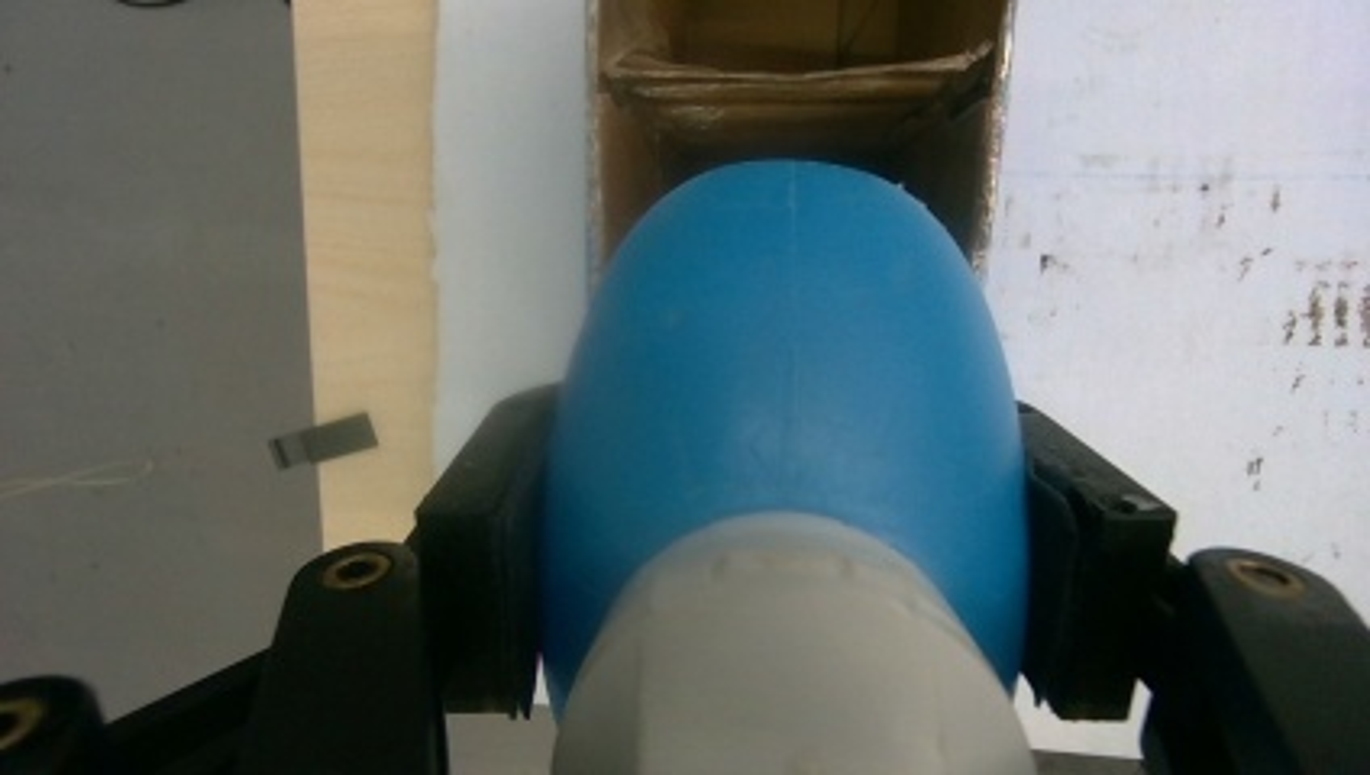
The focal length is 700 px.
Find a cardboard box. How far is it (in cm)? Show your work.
Pixel: (848, 82)
Edges: (592, 134), (996, 134)
Size in pixels = 996 - 592 = 404 px
Real size ≈ 10.2 cm
Distance from the camera = focal length · real size / size in pixels = 700 · 10.2 / 404 = 17.7 cm
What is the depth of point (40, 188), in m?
1.072
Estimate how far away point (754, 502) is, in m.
0.069
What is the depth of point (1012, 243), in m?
0.333
